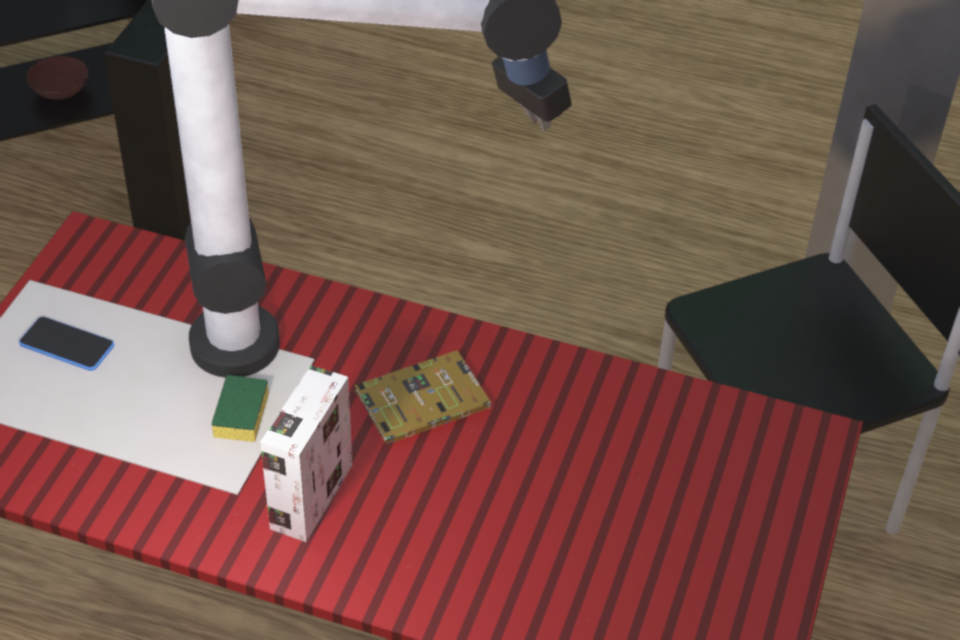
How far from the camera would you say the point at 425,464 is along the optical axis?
8.191ft

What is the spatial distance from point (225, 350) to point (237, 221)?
269 millimetres

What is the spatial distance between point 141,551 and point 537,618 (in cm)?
57.8

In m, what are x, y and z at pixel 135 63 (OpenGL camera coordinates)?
(-0.768, 0.572, -3.669)

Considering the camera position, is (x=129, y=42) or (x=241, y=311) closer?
(x=241, y=311)

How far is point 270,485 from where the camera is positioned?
7.629 feet

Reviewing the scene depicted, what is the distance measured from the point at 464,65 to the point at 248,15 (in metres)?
0.657

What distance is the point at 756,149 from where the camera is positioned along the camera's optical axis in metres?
4.363

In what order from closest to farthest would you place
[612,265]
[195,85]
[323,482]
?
[195,85]
[323,482]
[612,265]

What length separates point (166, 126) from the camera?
3.779m

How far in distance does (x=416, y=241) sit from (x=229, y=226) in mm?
1684

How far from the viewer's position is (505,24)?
2231 mm

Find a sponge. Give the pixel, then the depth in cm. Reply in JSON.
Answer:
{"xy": [240, 408], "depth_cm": 251.7}

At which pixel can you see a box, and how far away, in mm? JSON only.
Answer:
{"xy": [307, 452], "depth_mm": 2277}

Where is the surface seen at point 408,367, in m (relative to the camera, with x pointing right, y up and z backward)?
(-0.114, -0.076, -2.617)

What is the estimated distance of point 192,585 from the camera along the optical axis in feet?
11.010

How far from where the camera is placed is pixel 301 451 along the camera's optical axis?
225.2 cm

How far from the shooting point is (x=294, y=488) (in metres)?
2.307

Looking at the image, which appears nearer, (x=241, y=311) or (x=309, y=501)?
(x=309, y=501)
